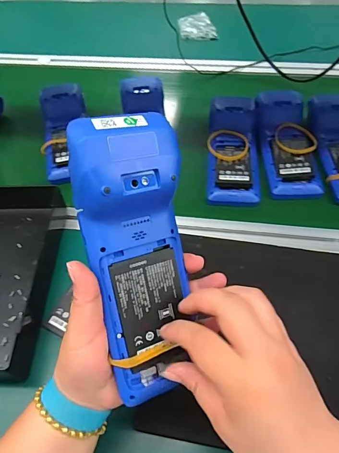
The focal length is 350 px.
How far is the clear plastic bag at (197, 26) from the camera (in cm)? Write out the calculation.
Opposite edges: (178, 27), (215, 27)
Physical span ≈ 9.3 cm
Apparent span = 215 - 178 = 37 px
Depth = focal length · physical span / apparent span = 350 · 9.3 / 37 = 88.0 cm
